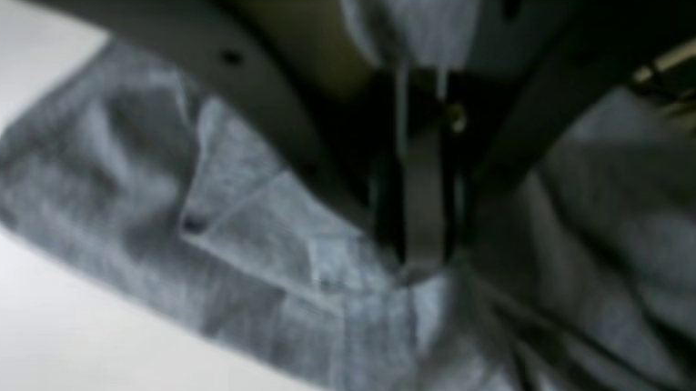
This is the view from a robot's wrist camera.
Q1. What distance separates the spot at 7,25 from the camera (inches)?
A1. 9.0 in

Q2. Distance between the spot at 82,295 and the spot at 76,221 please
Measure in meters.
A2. 0.041 m

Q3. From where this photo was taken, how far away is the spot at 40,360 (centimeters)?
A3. 22.8 cm

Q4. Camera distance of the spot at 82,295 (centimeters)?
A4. 22.6 cm

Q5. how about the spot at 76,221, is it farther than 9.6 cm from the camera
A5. yes

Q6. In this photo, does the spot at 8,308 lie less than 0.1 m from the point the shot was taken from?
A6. no

